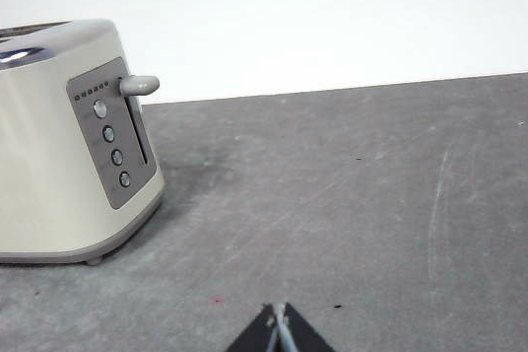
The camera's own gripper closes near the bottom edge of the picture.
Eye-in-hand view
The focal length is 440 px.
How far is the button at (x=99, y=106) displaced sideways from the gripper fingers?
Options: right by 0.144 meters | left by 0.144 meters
left by 0.144 meters
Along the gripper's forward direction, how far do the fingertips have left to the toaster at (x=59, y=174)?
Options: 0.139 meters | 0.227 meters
0.227 meters
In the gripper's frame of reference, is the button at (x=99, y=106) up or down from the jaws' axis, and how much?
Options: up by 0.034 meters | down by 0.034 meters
up by 0.034 meters
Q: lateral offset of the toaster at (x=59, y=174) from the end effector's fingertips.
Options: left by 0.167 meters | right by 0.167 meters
left by 0.167 meters
